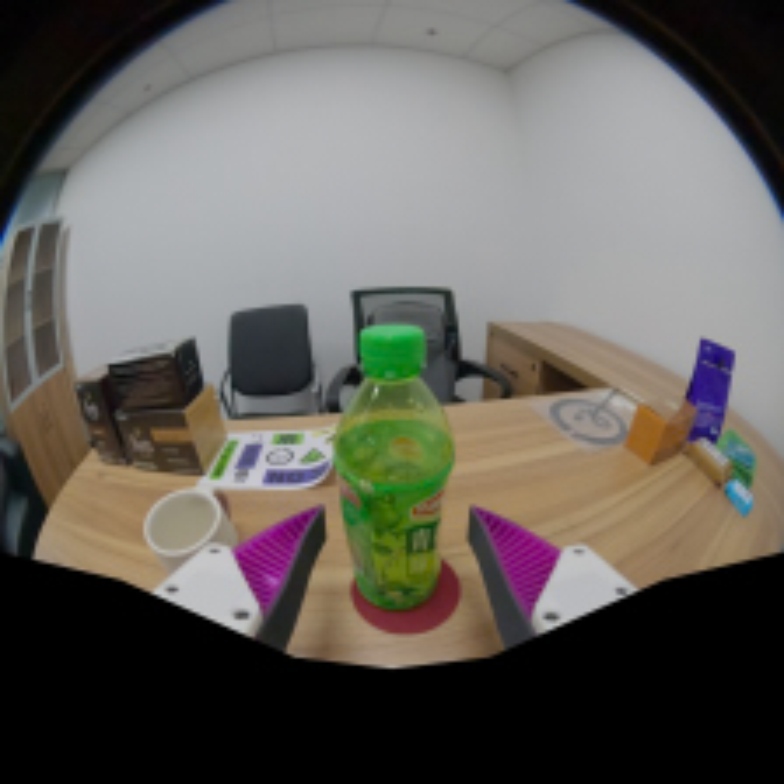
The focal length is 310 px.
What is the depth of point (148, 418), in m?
0.294
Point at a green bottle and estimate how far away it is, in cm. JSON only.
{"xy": [397, 481], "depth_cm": 13.3}
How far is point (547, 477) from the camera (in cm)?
33.0
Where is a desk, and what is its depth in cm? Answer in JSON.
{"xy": [561, 484], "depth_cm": 31.5}
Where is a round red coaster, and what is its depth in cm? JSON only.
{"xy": [404, 621], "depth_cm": 17.9}
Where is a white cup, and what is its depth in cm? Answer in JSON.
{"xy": [183, 523], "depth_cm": 20.1}
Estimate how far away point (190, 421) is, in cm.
31.2
